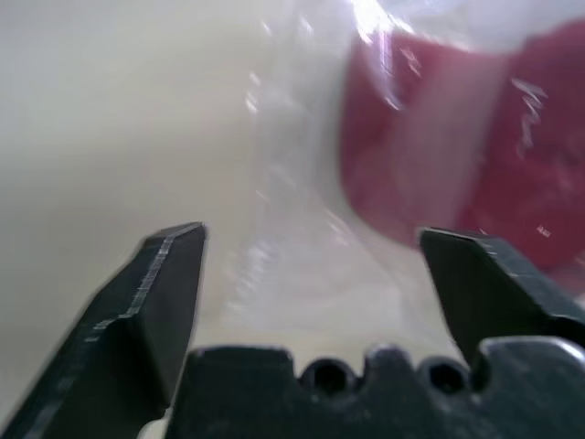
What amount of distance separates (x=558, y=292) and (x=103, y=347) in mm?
76

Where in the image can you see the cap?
(474, 165)

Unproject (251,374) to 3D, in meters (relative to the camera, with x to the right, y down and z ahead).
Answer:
(-0.005, 0.023, 0.052)

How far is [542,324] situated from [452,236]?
0.03 m

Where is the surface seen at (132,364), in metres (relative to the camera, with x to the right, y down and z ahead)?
(-0.026, 0.025, 0.061)

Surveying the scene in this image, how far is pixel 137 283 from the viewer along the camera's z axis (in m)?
0.07

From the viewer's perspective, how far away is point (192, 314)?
0.279ft

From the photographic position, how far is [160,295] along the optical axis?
2.64 inches

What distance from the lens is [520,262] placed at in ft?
0.23

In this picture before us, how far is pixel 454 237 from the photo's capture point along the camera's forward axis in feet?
0.28

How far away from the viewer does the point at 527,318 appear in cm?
6.1

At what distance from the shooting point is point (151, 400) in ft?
0.22

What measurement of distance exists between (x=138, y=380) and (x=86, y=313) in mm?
15

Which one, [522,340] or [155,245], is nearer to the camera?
[522,340]

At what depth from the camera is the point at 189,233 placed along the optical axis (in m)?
0.09

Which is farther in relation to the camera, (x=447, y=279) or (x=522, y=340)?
(x=447, y=279)
